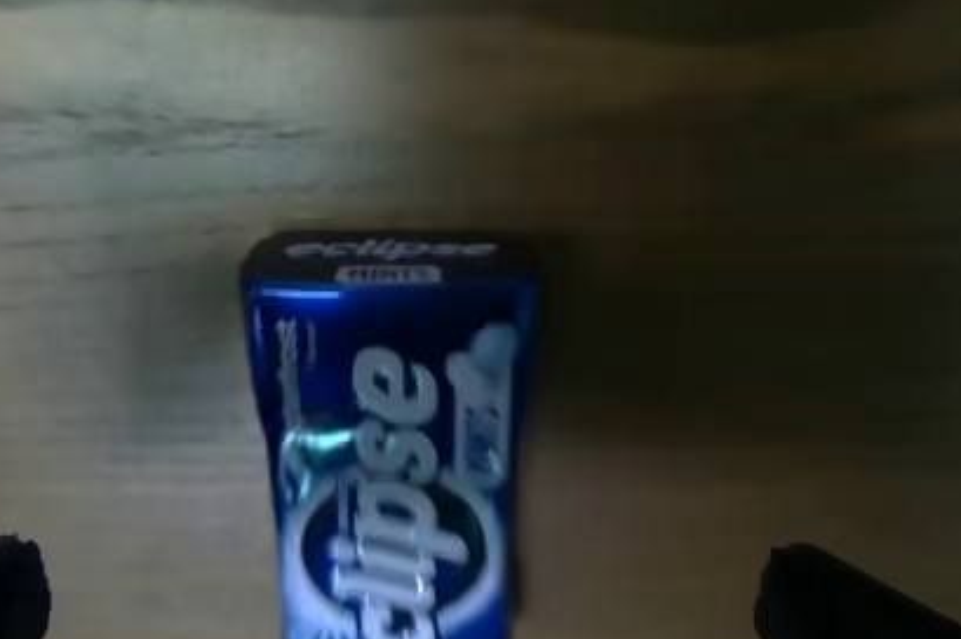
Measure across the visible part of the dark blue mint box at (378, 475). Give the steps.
Physical size: about 3.3 cm
Edge pixels: (273, 475), (513, 475)
Apparent size = 513 - 273 = 240 px
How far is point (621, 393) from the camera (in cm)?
12.5
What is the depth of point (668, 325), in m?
0.121
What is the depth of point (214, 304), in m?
0.119
